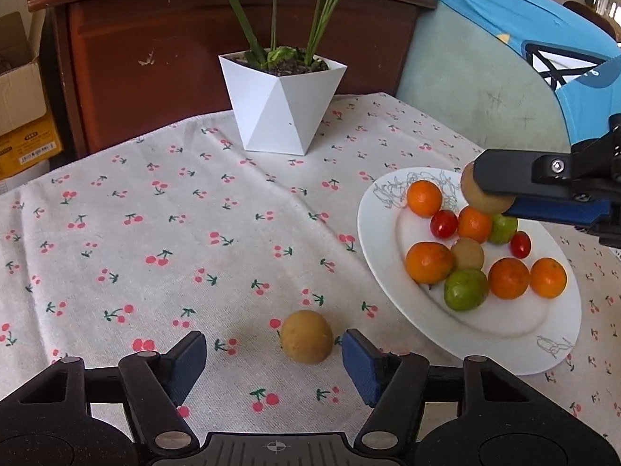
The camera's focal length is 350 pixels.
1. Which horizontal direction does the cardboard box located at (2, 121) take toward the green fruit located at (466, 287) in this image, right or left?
right
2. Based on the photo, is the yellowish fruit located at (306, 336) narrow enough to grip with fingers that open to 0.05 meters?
Yes
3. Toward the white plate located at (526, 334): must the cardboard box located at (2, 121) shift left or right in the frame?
right
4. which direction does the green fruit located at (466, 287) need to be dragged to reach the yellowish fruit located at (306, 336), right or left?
left
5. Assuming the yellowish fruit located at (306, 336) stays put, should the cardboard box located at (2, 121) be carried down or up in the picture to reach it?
down
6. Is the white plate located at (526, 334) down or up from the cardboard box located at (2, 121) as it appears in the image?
down
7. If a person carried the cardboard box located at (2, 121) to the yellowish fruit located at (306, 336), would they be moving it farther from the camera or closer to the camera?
closer
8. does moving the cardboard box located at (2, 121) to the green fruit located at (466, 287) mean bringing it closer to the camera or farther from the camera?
closer
